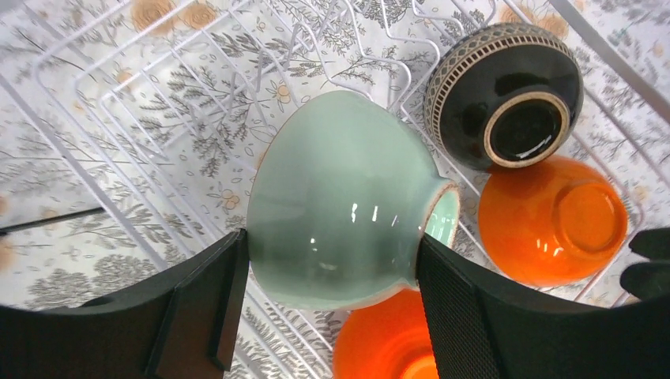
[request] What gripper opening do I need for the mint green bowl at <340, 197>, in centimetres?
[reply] Roughly 8.0 centimetres.
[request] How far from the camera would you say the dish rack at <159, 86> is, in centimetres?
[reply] Roughly 29.9 centimetres.
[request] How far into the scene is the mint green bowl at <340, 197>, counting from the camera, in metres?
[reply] It's roughly 0.133 metres from the lens.
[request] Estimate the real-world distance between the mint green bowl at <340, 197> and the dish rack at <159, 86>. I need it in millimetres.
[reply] 249 millimetres or so.
